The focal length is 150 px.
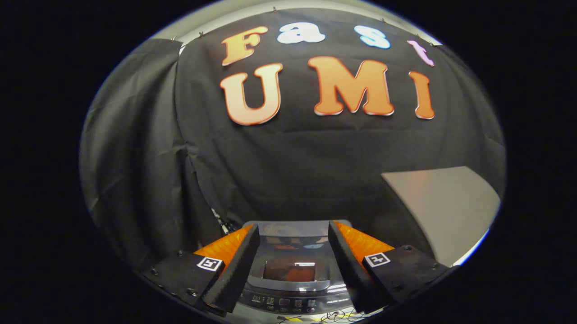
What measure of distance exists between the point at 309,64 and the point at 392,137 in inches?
21.32

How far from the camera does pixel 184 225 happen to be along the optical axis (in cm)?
60.3

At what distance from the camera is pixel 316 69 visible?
48.8 cm

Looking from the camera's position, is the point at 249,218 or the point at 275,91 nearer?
the point at 275,91

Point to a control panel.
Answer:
[288,302]

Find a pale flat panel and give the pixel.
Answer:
(446, 202)

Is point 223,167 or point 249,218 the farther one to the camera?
point 249,218

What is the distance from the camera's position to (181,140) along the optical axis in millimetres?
641

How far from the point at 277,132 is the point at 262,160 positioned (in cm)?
18.1

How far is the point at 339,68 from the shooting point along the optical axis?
1.535 ft

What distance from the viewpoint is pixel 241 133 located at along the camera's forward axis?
67.6cm

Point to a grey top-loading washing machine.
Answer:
(293,270)

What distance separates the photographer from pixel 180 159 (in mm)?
623

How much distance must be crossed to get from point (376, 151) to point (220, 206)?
97.7 centimetres

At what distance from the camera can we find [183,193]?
2.113 ft

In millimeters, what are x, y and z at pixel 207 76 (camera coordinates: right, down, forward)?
(-482, -569, 560)

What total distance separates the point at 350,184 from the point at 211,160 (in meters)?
0.769

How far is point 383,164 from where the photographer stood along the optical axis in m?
0.619

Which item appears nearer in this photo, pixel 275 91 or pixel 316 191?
pixel 275 91

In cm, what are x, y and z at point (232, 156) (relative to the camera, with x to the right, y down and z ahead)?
(-32.2, -4.8, 73.6)
